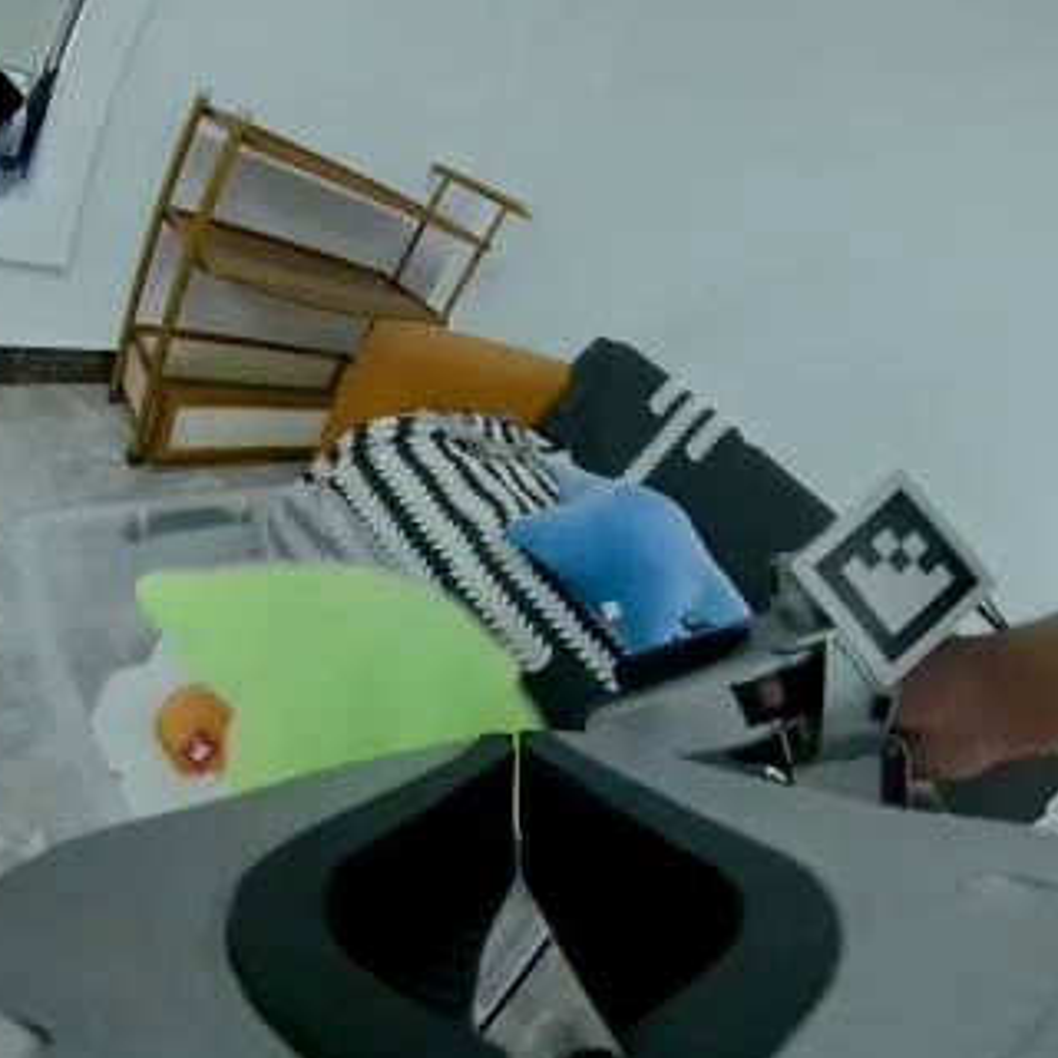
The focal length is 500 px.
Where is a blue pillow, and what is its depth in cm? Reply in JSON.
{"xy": [623, 547], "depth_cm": 63.2}
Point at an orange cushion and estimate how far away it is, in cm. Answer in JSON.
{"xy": [405, 368], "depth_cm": 71.2}
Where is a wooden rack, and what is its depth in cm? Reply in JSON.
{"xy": [206, 398], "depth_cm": 91.6}
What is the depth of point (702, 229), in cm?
107.1
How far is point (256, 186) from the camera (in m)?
0.954
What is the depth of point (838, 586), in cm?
17.9
